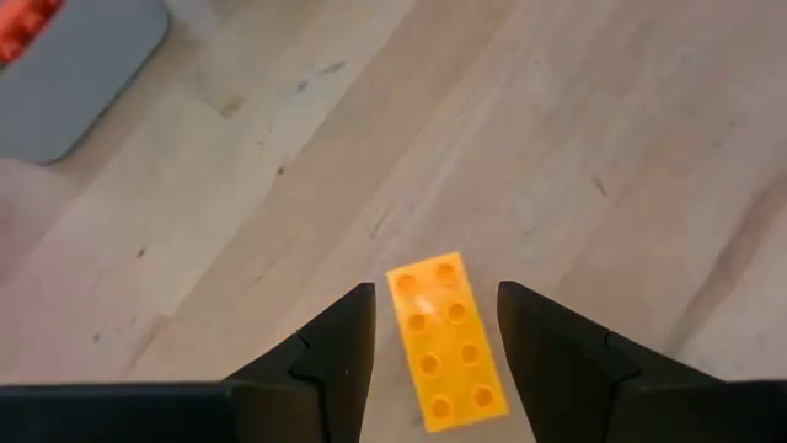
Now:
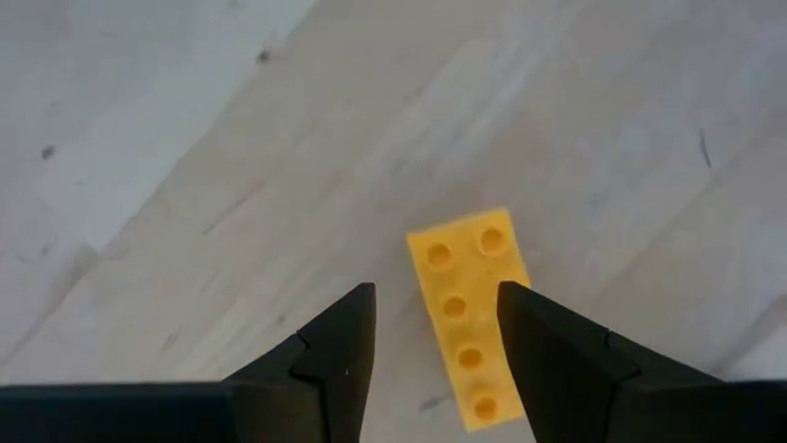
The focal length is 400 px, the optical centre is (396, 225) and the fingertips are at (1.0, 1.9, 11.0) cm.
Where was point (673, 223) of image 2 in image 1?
[589, 243]
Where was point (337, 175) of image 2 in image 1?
[330, 244]
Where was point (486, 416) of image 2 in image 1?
[441, 416]
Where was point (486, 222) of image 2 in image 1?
[442, 260]
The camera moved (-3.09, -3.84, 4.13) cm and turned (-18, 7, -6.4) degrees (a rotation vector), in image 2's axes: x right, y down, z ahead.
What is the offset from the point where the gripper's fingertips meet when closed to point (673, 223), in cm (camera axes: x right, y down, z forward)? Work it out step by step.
In image 1: (589, 243)
Lens distortion: small
Without the rotation = (589, 243) rotated by (18, -7, 6.4) degrees = (540, 136)
Parallax in x = 540 - 673 = -133 px
Pixels from centre = 540 - 396 = 144 px
Depth = (focal length · move right - pixels from centre · move ahead) / parallax = (400 · (-3.09) - 144 · 4.13) / (-133) = (-1236 - 594.72) / (-133) = -1830.72 / (-133) = 13.8 cm
Right of the camera = (x - centre x) · depth / focal length = (673 - 396) · 13.8 / 400 = 9.6 cm
Down from the camera = (y - centre y) · depth / focal length = (223 - 225) · 13.8 / 400 = -0.1 cm
From the fingertips = (right, down, depth) - fingertips = (9.6, -0.1, 13.8) - (1.0, 1.9, 11.0) = (8.6, -2.0, 2.8) cm
Would the fingertips close on that exact spot? no
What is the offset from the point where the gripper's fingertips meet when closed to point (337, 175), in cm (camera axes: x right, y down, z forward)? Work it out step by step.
In image 1: (330, 244)
Lens distortion: small
Without the rotation = (330, 244) rotated by (18, -7, 6.4) degrees = (280, 103)
Parallax in y = 103 - 175 = -72 px
Pixels from centre = 103 - 225 = -122 px
Depth = (focal length · move down - pixels from centre · move ahead) / parallax = (400 · (-3.84) - (-122) · 4.13) / (-72) = (-1536 - (-503.86)) / (-72) = -1032.14 / (-72) = 14.3 cm
Right of the camera = (x - centre x) · depth / focal length = (337 - 396) · 14.3 / 400 = -2.1 cm
Down from the camera = (y - centre y) · depth / focal length = (175 - 225) · 14.3 / 400 = -1.8 cm
From the fingertips = (right, down, depth) - fingertips = (-2.1, -1.8, 14.3) - (1.0, 1.9, 11.0) = (-3.1, -3.7, 3.3) cm
Would the fingertips close on that exact spot? no
